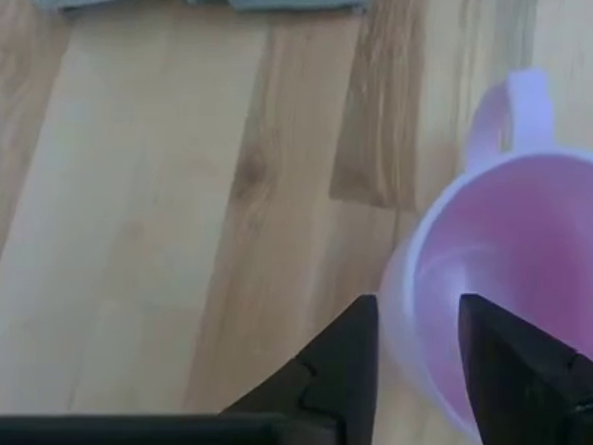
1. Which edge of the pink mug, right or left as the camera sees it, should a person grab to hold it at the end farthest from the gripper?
Right
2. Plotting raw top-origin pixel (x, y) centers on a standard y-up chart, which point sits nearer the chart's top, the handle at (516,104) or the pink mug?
The pink mug
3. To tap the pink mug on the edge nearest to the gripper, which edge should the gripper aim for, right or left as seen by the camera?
Left
